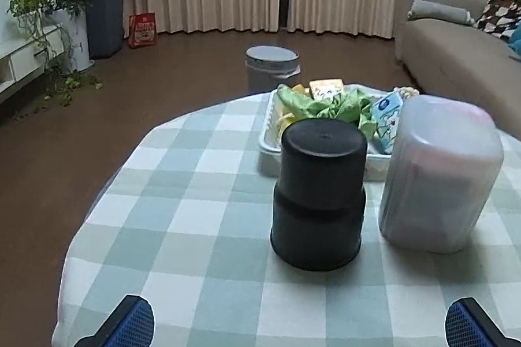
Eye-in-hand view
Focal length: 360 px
### Does moving the white plastic tray @ (269,145) to where the matte black cylinder container @ (319,194) is mean moving it farther from the camera or closer to the camera?
closer

### Using the frosted translucent plastic tub @ (439,177) as the anchor, say whether the matte black cylinder container @ (319,194) is right or left of it in the image.
left

### When the frosted translucent plastic tub @ (439,177) is moved to the small blue packet @ (387,115), is the motion up or down in the image?
up

### In the photo, compared with the matte black cylinder container @ (319,194), is the small blue packet @ (387,115) down or up?
up

